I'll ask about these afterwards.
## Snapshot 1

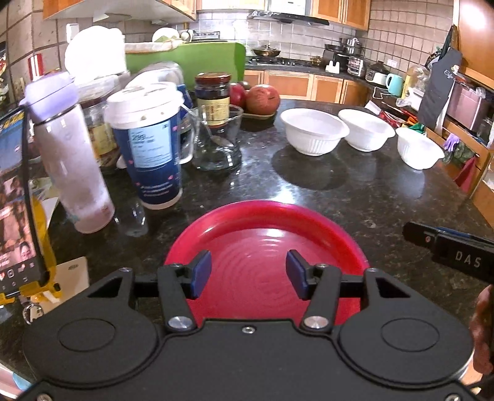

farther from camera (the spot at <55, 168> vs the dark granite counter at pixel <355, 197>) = dark granite counter at pixel <355, 197>
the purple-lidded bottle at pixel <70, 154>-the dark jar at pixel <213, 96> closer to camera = purple-lidded bottle
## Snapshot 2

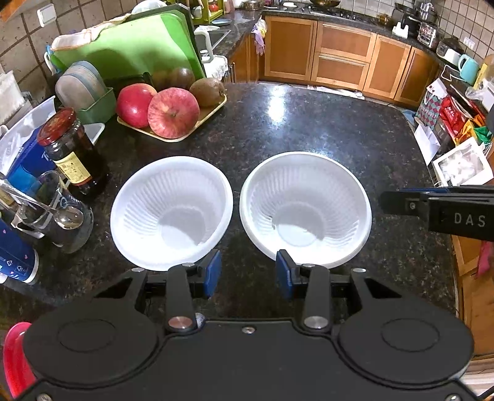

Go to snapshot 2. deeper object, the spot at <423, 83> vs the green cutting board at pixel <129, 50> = spot at <423, 83>
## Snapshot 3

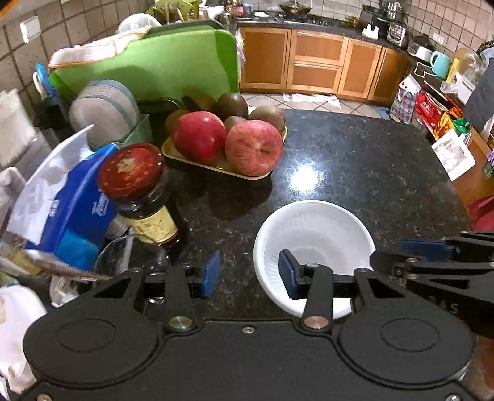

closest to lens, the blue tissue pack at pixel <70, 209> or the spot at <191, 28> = blue tissue pack at pixel <70, 209>
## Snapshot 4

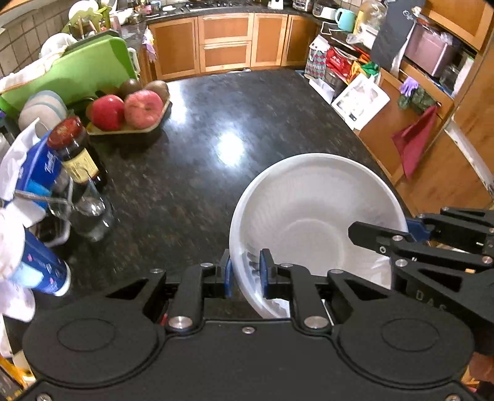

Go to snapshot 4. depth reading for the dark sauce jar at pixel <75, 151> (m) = 0.247
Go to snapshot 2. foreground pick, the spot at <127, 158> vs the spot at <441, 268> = spot at <441, 268>
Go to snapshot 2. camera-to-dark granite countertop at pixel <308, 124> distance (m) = 0.334
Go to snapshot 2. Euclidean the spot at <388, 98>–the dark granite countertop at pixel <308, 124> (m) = 2.301
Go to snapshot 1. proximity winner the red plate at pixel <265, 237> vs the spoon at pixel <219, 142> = red plate
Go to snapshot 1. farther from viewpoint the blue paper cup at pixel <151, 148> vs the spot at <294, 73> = spot at <294, 73>
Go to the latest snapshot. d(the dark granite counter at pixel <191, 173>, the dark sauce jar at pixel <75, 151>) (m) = 0.184
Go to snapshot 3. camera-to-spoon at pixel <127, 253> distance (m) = 0.213
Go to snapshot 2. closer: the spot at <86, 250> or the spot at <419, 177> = spot at <86, 250>
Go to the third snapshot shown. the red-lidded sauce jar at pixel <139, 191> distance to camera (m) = 0.163
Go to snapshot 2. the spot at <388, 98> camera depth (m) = 1.921
